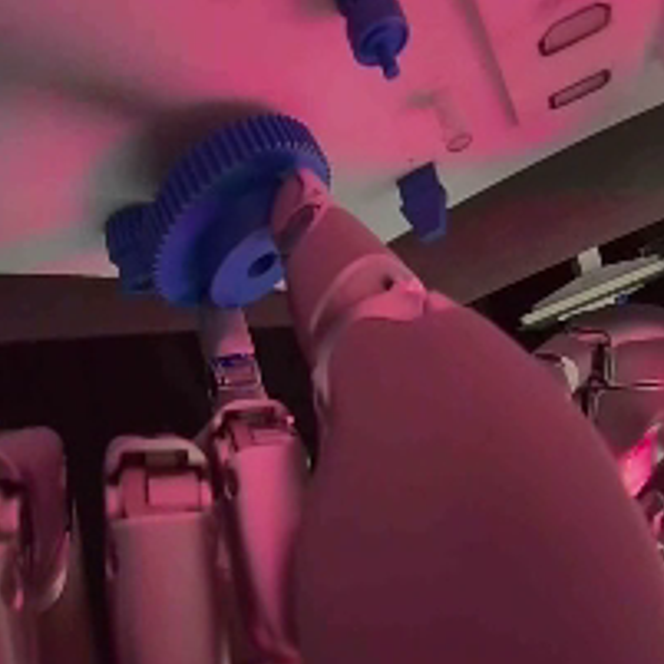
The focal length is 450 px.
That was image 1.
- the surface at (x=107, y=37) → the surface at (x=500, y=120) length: 146 mm
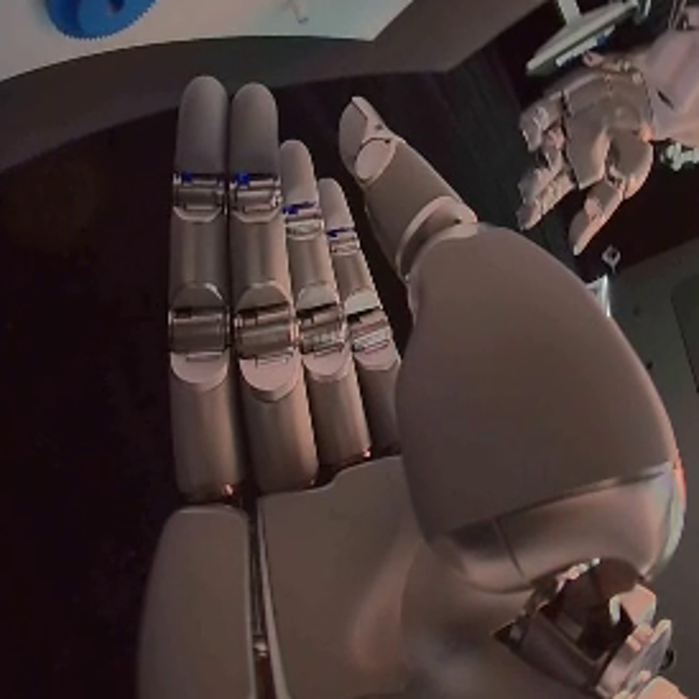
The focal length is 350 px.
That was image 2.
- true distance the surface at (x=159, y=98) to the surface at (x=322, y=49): 183 mm
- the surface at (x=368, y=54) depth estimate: 390 mm
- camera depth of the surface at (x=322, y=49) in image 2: 316 mm
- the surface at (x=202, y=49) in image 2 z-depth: 210 mm
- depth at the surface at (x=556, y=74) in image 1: 133 mm
